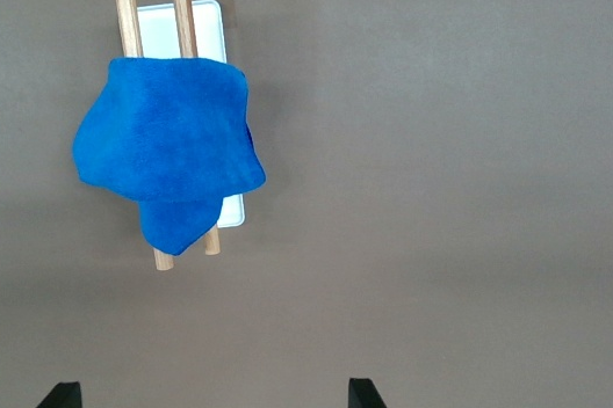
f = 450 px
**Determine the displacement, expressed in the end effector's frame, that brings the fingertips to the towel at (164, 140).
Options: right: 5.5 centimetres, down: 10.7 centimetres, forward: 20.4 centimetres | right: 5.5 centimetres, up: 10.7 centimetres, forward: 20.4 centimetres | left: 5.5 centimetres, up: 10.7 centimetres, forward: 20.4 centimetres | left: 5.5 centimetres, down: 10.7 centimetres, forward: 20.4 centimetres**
left: 5.5 centimetres, up: 10.7 centimetres, forward: 20.4 centimetres

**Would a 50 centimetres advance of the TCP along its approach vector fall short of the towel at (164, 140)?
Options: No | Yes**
No

